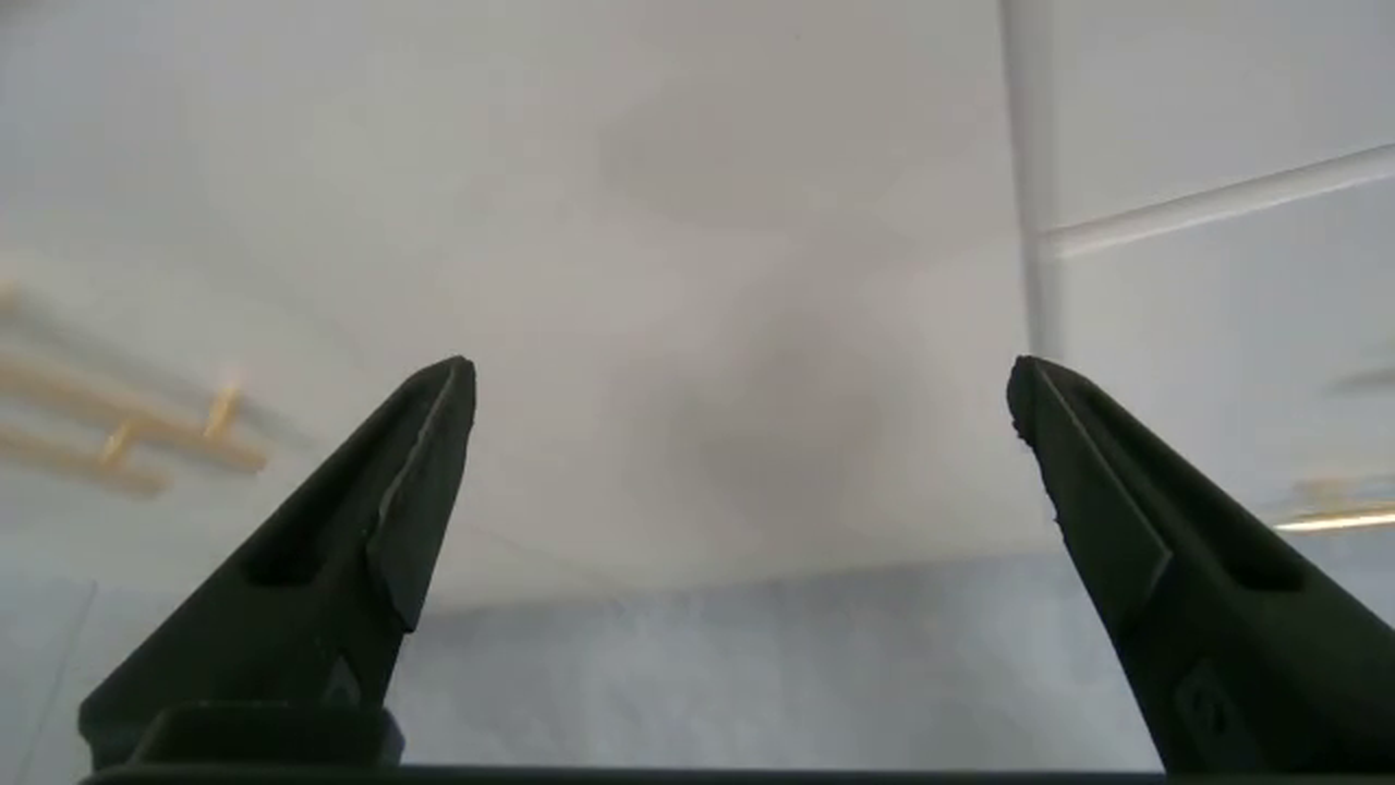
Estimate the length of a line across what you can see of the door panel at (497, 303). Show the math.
Real span ~ 36.5 cm
Opposite edges: (53, 303), (1021, 303)
Apparent span = 1021 - 53 = 968 px
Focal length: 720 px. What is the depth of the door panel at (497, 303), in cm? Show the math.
Distance = focal length * real span / apparent span = 720 * 36.5 / 968 = 27.1 cm
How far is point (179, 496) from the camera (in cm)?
43.1
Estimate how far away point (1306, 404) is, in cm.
35.8
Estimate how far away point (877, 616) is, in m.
0.722
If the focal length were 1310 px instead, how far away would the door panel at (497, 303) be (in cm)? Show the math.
Distance = focal length * real span / apparent span = 1310 * 36.5 / 968 = 49.4 cm
